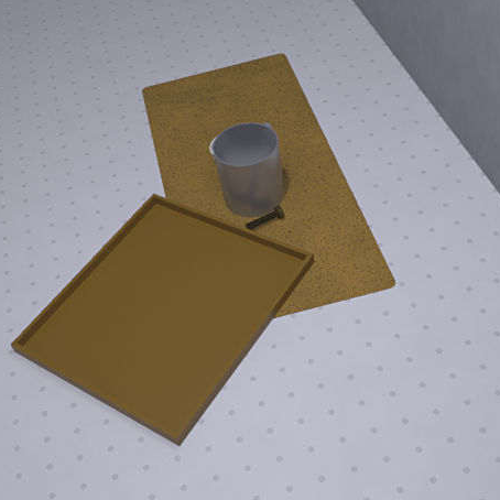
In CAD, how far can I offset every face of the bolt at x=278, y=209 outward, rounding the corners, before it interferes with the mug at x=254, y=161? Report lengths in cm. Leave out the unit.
0.6
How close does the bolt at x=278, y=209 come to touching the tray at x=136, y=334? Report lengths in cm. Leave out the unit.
0.5
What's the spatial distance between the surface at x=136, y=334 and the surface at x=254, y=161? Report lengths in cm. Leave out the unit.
31.6
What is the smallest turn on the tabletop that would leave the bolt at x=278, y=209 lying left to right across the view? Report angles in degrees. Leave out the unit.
27
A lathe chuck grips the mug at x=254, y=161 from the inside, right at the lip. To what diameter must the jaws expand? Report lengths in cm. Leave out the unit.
8.6
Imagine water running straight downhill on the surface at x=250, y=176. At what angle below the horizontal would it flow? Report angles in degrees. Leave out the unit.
89
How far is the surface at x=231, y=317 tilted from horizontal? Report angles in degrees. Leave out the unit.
0
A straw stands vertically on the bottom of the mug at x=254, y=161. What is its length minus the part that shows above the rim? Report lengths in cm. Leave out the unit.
9.2
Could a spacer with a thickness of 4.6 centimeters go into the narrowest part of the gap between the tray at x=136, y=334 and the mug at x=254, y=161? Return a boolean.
False
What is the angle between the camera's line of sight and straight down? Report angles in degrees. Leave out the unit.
43
